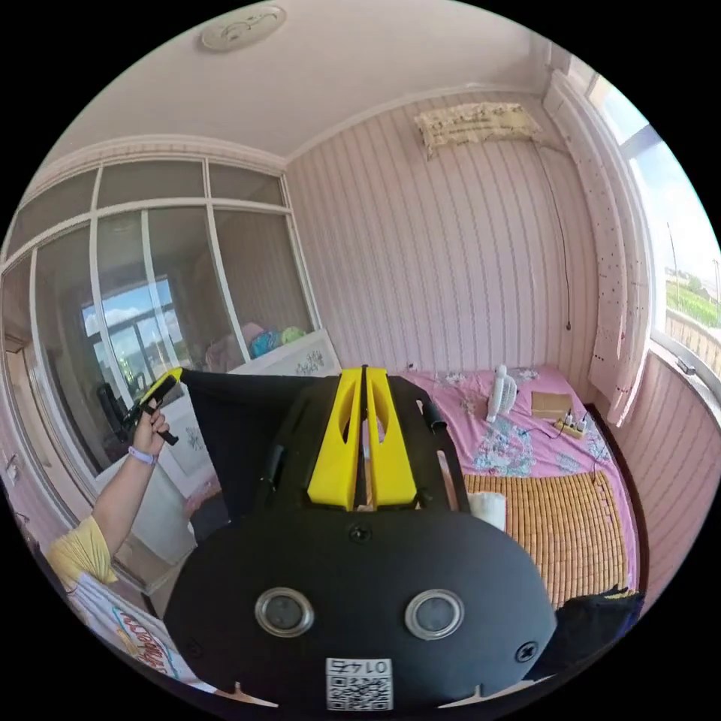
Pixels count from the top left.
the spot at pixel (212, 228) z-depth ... 1.10 metres
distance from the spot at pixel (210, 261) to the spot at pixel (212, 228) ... 0.26 metres
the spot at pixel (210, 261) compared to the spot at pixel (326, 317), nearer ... the spot at pixel (210, 261)
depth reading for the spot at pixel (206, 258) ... 1.15 metres
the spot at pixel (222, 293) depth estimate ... 1.29 metres
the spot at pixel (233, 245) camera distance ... 1.34 metres
